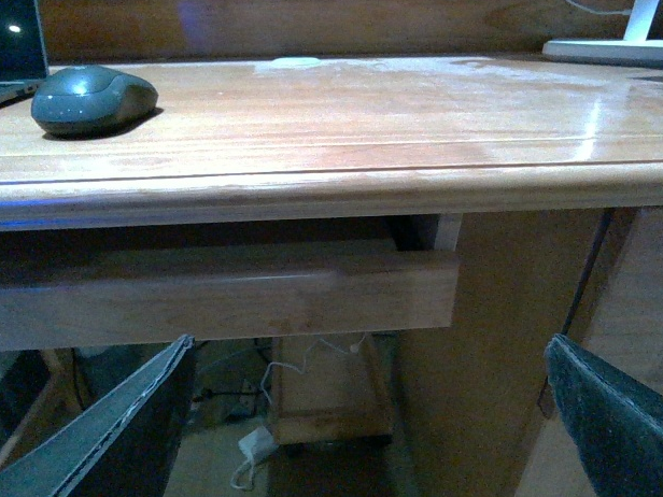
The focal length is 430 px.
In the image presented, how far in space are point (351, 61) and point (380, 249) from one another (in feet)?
1.36

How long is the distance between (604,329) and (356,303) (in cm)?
19.1

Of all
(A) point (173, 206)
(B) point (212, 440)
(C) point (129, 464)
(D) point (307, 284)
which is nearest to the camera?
(C) point (129, 464)

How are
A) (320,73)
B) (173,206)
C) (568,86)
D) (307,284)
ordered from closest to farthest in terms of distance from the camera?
1. (173,206)
2. (307,284)
3. (568,86)
4. (320,73)

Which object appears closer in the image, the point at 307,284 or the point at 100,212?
the point at 100,212

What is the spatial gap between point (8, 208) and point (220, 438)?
0.92 metres

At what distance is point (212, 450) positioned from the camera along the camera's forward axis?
967 mm

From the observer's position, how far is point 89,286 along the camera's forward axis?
0.791 ft

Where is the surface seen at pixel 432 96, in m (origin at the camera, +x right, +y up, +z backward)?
(0.091, 0.138, -0.389)

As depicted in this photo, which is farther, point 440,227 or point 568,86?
point 568,86

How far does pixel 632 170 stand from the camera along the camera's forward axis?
225 mm

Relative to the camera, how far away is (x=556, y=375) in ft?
0.32

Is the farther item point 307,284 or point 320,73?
point 320,73

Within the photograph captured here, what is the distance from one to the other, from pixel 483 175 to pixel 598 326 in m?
0.17

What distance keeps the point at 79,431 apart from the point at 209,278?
7.09 inches

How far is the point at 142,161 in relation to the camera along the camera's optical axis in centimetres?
23.1

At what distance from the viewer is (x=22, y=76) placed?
1.389 ft

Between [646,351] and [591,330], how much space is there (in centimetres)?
5.3

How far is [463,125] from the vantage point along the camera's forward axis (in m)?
0.29

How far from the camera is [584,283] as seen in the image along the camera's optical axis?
0.30 m

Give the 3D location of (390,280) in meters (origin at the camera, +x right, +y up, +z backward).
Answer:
(0.035, -0.019, -0.253)

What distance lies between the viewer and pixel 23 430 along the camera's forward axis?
892mm

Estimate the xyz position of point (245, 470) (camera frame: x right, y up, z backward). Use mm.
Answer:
(-187, -486, -923)
